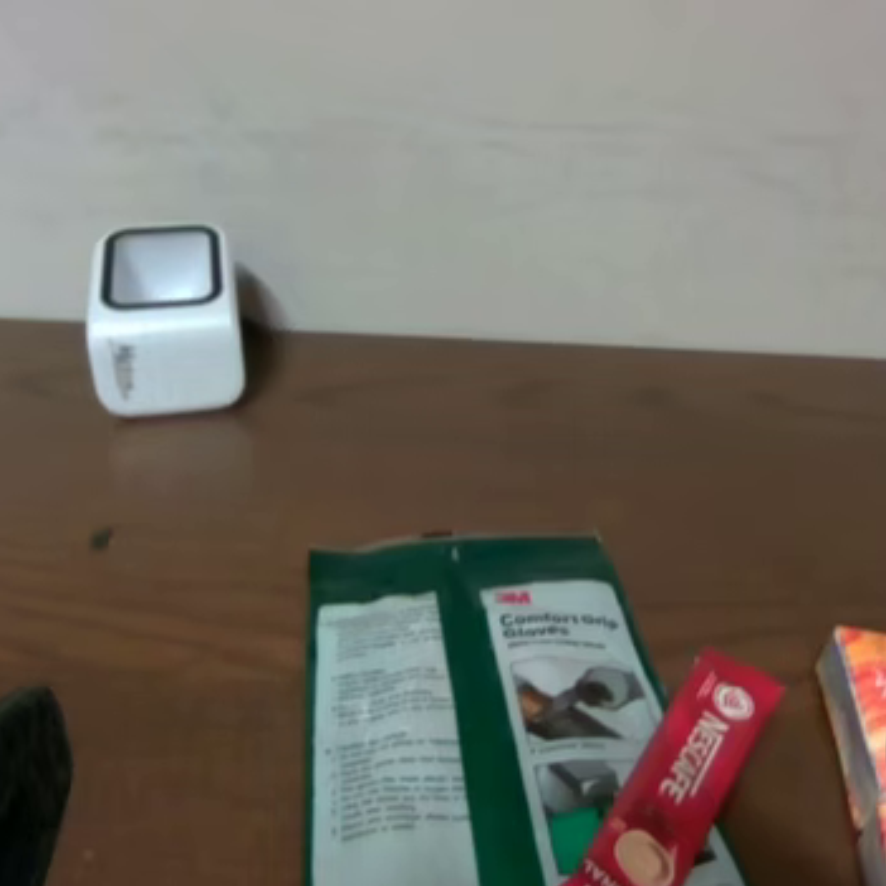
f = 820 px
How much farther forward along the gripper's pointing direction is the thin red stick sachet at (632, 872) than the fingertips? That'd be 0.092 meters.
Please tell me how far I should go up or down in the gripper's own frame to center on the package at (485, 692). The up/down offset of the package at (485, 692) from the tool axis, in the end effector's frame, is 0.136 meters down.
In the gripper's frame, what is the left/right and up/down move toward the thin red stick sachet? 0.048 meters to the right and 0.137 meters down to line up with the thin red stick sachet.
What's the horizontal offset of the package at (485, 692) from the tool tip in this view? Close to 0.007 meters to the right.
